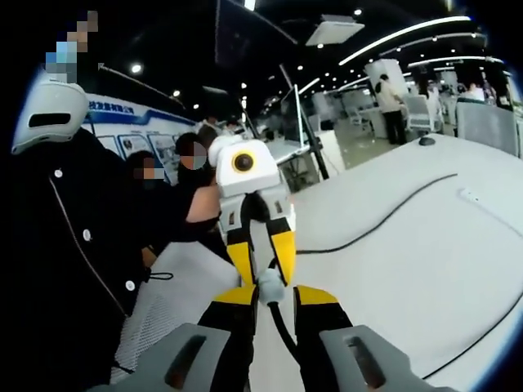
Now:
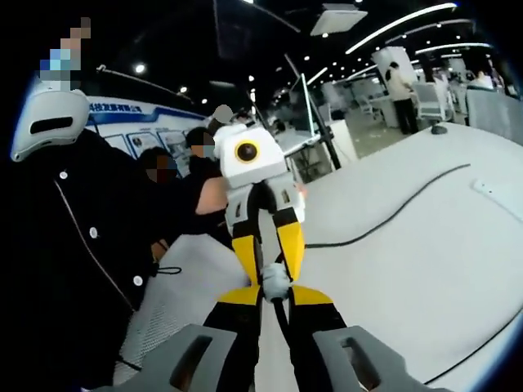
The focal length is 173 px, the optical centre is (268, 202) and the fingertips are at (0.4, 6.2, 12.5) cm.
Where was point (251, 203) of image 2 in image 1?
[244, 212]
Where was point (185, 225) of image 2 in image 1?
[176, 233]
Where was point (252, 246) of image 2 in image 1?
[247, 252]
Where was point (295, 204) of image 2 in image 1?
[287, 214]
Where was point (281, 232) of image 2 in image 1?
[275, 240]
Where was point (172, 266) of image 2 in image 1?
[164, 272]
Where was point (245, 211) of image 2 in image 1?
[239, 220]
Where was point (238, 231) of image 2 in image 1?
[232, 238]
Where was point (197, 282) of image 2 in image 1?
[188, 287]
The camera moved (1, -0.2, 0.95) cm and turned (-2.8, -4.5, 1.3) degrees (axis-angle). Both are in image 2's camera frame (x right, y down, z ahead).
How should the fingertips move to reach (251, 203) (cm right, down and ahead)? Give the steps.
In image 1: (244, 212)
Lens distortion: small
Without the rotation = (244, 212) rotated by (2.8, 4.5, -1.3) degrees = (258, 204)
Shift in x = 258 - 251 = 7 px, too small to triangulate
Estimated depth ≈ 18.9 cm
Right of the camera = (x - centre x) · depth / focal length = (251 - 268) · 18.9 / 173 = -1.9 cm
Down from the camera = (y - centre y) · depth / focal length = (203 - 202) · 18.9 / 173 = 0.1 cm
Offset = (right, down, depth) - fingertips = (-1.9, 0.1, 18.9) - (0.4, 6.2, 12.5) = (-2.3, -6.1, 6.4) cm
Between the fingers? no
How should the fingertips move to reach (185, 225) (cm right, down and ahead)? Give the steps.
In image 1: (176, 233)
Lens distortion: too large to triangulate
Estimated depth ≈ 32.9 cm
Right of the camera ≈ -17.1 cm
Down from the camera ≈ 4.7 cm
Offset = (right, down, depth) - fingertips = (-17.1, 4.7, 32.9) - (0.4, 6.2, 12.5) = (-17.5, -1.5, 20.4) cm
Between the fingers? no
